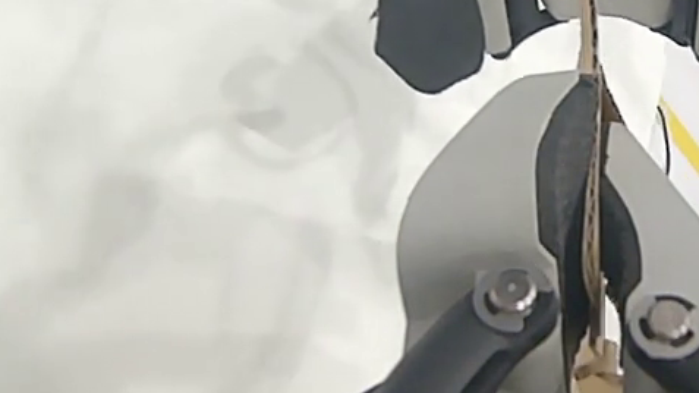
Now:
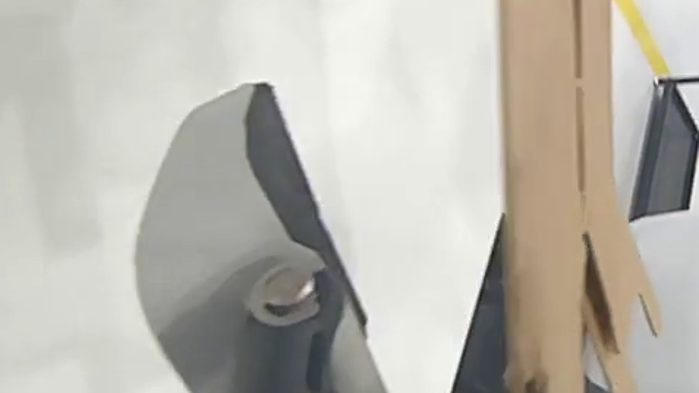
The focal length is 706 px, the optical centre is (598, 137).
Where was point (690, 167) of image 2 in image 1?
out of view
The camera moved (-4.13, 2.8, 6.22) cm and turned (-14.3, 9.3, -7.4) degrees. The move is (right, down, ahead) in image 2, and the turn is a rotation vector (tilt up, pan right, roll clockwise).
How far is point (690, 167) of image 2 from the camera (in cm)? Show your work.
Match in image 1: out of view, so can't triangulate
Depth ≈ 248.8 cm
